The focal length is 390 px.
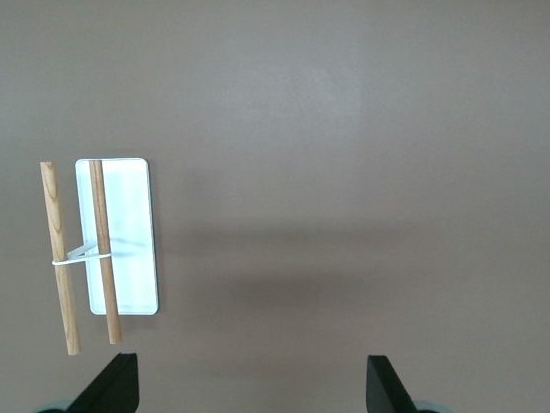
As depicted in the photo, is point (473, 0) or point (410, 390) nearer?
point (473, 0)

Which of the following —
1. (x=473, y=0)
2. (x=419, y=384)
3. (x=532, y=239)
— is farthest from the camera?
(x=419, y=384)

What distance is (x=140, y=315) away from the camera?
0.604 meters

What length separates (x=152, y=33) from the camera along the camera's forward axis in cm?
54.4

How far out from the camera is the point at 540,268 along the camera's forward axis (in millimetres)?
563

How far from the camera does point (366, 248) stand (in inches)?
22.51

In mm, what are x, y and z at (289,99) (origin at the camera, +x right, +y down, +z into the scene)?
(20, -150, 547)

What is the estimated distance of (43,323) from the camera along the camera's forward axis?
24.21 inches

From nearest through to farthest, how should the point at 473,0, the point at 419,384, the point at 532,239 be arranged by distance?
the point at 473,0 → the point at 532,239 → the point at 419,384

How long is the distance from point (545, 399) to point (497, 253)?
254 mm

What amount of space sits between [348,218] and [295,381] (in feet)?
0.900

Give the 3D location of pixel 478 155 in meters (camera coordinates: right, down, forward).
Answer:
(0.288, -0.072, 0.545)

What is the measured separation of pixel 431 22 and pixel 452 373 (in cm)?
51.9

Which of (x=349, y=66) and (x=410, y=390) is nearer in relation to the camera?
(x=349, y=66)

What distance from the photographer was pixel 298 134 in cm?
55.4

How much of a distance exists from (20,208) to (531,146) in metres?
0.756

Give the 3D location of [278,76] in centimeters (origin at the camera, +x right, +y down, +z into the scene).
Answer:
(0.5, -18.1, 54.4)

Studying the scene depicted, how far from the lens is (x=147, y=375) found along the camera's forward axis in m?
0.619

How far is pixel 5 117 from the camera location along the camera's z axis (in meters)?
0.571

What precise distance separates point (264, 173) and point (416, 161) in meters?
0.218

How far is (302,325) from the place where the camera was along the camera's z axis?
0.593 meters

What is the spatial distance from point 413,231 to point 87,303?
513 millimetres
